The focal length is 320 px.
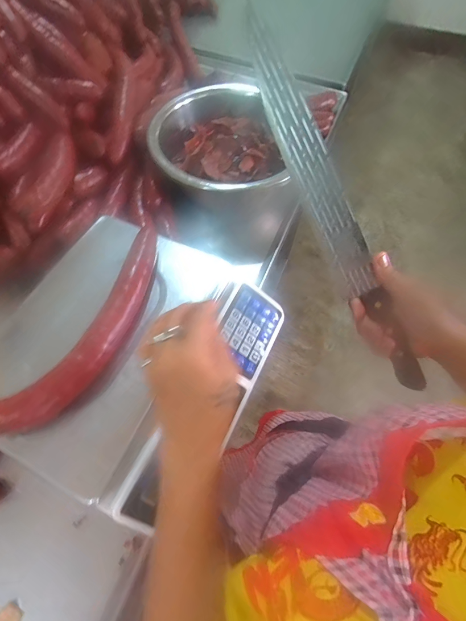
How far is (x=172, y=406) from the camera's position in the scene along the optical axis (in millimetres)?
239

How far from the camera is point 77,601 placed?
0.358 metres

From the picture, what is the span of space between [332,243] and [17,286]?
1.593 feet

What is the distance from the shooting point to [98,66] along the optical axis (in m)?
0.574

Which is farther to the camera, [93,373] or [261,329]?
[261,329]

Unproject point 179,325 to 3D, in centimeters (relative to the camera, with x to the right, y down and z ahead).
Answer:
(-4.4, 1.2, 25.9)

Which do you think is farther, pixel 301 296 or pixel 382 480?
pixel 301 296

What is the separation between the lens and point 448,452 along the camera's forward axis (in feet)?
0.703

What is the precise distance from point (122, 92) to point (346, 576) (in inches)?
28.25

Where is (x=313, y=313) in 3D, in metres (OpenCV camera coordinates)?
(0.381, 0.013, 1.525)

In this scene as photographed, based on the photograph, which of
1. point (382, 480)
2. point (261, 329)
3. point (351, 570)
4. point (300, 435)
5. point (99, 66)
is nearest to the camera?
point (351, 570)

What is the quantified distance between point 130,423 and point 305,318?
125.4 cm

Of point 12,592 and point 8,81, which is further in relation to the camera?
point 8,81

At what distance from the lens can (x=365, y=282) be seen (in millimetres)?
346

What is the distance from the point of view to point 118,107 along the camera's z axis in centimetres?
55.2

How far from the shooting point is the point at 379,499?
225 millimetres

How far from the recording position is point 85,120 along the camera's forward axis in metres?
0.533

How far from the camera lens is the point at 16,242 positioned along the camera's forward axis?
497mm

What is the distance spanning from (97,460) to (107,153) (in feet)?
1.573

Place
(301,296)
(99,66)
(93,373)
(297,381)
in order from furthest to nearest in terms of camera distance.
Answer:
(301,296), (297,381), (99,66), (93,373)

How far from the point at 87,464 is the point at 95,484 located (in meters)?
0.021

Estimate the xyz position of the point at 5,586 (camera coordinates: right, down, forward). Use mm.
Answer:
(-261, 315, 356)

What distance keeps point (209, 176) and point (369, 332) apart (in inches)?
14.39
